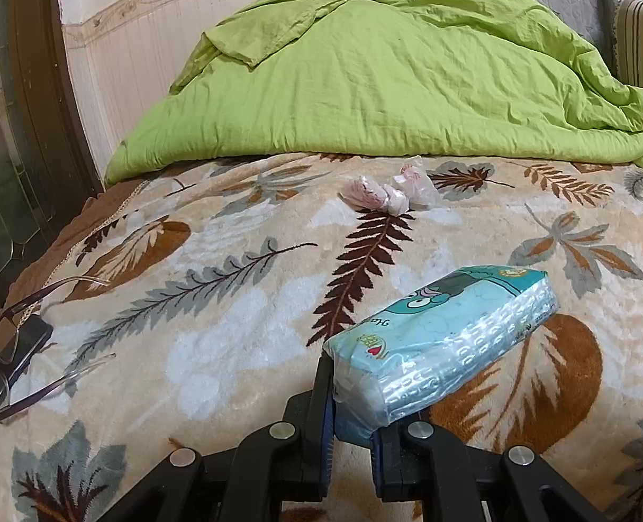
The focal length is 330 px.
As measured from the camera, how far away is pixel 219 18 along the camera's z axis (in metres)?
0.706

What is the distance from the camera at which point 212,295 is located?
0.829 ft

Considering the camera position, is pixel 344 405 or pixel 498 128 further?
pixel 498 128

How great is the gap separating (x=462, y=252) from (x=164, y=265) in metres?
0.285

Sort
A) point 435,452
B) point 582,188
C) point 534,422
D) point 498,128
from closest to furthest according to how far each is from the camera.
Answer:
point 435,452, point 534,422, point 582,188, point 498,128

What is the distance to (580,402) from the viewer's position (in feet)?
0.416

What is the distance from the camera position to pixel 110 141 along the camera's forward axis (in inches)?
35.45

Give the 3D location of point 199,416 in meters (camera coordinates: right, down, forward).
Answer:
(-0.071, 0.086, 0.159)

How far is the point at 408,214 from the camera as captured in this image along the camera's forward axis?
1.070 feet

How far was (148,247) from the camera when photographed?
0.326 meters

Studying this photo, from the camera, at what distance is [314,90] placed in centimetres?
49.1

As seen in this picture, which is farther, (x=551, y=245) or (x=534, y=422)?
(x=551, y=245)

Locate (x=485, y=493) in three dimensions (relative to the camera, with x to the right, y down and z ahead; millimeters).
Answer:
(39, 56, 56)

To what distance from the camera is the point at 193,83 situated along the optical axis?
54.3 centimetres

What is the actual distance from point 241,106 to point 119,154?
27.4 cm

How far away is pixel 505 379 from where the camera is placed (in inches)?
6.08

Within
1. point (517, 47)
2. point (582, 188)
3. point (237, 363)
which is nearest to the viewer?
point (237, 363)

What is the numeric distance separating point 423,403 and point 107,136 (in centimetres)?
120.9

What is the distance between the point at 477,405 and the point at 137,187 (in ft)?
1.985

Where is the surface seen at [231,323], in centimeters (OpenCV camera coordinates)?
(-6.4, 4.3, 22.1)

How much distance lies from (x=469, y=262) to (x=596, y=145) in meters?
0.474

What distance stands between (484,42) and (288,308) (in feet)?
2.256

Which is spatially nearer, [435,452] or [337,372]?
[435,452]
